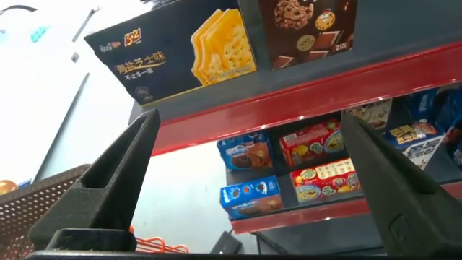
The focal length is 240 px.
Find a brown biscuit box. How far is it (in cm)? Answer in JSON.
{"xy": [308, 25], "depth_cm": 22.3}
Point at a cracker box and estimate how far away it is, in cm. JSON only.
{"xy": [175, 50], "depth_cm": 24.5}
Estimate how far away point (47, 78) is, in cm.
169.0
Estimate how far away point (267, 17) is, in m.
0.216
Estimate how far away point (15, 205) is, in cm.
38.3
